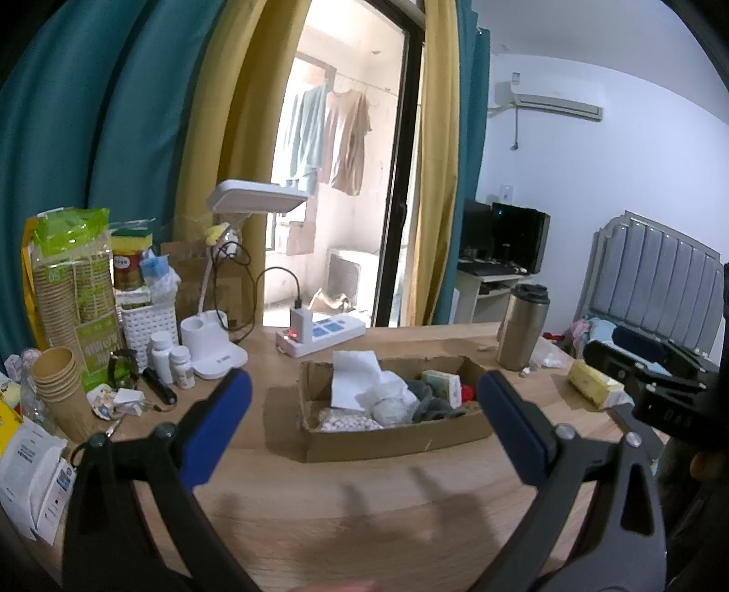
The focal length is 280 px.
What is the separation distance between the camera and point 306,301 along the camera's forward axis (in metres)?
2.696

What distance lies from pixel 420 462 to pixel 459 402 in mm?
101

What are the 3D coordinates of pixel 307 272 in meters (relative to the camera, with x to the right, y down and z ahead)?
(-0.551, -0.218, 2.740)

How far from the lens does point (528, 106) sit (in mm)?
1633

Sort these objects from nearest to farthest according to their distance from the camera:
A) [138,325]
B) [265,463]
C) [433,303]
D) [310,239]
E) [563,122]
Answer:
[265,463]
[138,325]
[433,303]
[563,122]
[310,239]

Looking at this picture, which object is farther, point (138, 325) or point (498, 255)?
point (498, 255)

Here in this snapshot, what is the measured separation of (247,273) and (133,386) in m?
0.315

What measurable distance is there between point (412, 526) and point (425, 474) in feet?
0.243

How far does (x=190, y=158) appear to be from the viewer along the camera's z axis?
0.463 metres

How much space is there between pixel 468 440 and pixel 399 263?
120.6cm

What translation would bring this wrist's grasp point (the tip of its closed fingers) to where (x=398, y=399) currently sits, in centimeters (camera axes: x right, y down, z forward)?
(4.3, 9.3, 19.2)

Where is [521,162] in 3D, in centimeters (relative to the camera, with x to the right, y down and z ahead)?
(127.8, -106.7, 182.0)

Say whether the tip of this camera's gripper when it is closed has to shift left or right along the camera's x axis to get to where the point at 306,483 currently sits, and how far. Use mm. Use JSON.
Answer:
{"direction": "left", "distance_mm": 61}

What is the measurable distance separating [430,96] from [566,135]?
1506 millimetres

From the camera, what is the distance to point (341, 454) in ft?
0.892

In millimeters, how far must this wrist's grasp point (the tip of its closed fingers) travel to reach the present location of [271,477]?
223

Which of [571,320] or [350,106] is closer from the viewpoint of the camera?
[350,106]

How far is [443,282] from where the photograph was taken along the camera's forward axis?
1.272m

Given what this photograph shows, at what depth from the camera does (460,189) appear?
3.811 ft

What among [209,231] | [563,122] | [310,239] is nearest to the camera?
[209,231]

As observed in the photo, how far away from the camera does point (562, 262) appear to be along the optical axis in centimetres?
175.4

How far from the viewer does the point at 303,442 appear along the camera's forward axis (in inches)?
11.96

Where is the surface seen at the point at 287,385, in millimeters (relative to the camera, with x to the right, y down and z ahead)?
(-118, 142, 409)

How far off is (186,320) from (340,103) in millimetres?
1829

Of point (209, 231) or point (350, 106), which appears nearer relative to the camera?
point (209, 231)

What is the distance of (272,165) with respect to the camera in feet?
1.869

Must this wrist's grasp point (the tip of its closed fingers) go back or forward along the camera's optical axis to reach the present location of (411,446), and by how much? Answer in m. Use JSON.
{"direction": "forward", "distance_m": 0.157}
